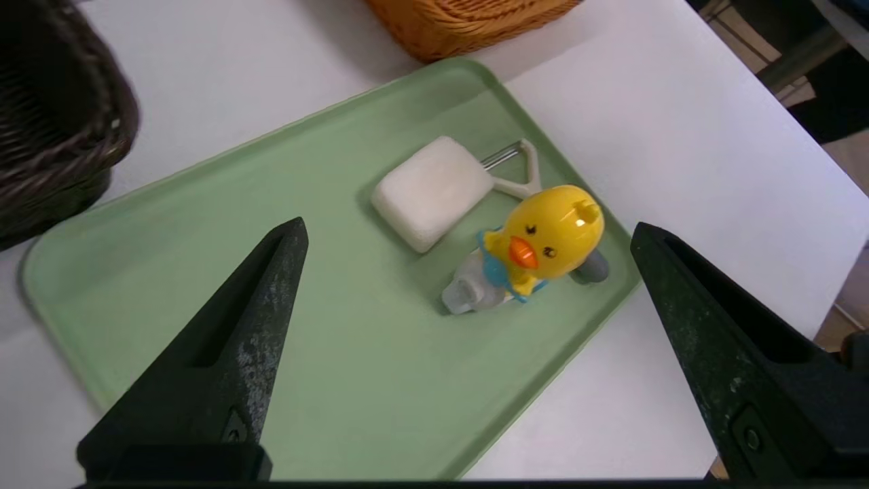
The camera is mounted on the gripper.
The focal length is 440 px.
- With the gripper camera view in mind, would the white block near (430, 191) be narrower than 3.6 cm?
[A] No
[B] Yes
- [A]
- Going from the duck toy near (544, 242) to the dark basket near (68, 102), what are the camera-frame left/right, up/down and forward/back distances?
[A] 26 cm to the right, 8 cm down and 1 cm back
[B] 26 cm to the left, 8 cm down and 1 cm back
[C] 26 cm to the right, 8 cm up and 1 cm back
[D] 26 cm to the left, 8 cm up and 1 cm back
- [D]
- Direction in the image for moving the green tray near (409, 381) to the dark basket near (68, 102)? Choose up or down.
[A] down
[B] up
- [B]
- Going from the duck toy near (544, 242) to the white block near (430, 191), what are the camera-frame left/right, up/down and forward/back distances?
[A] 6 cm to the left, 4 cm down and 8 cm forward
[B] 6 cm to the left, 4 cm up and 8 cm forward
[C] 6 cm to the right, 4 cm up and 8 cm forward
[D] 6 cm to the right, 4 cm down and 8 cm forward
- [B]
- In the picture, would the dark basket near (68, 102) be moved right or left to get to the green tray near (409, 381)?
[A] right
[B] left
- [A]
